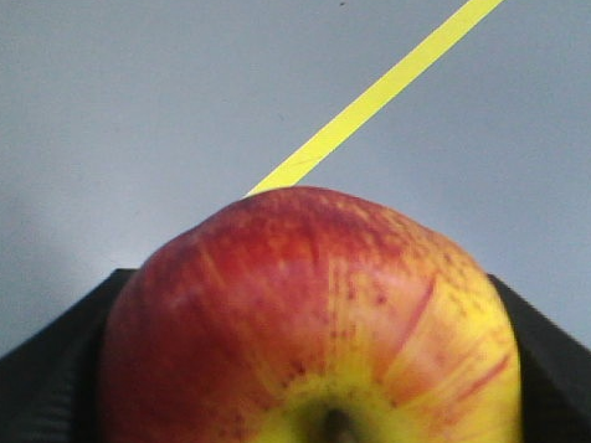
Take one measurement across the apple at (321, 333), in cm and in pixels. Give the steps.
True size ≈ 6.0 cm
Edges: (104, 333), (513, 333)
Size in pixels = 513 - 104 = 409 px
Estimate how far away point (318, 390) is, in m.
0.082
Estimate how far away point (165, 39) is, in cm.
150.2
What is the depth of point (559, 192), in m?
1.190
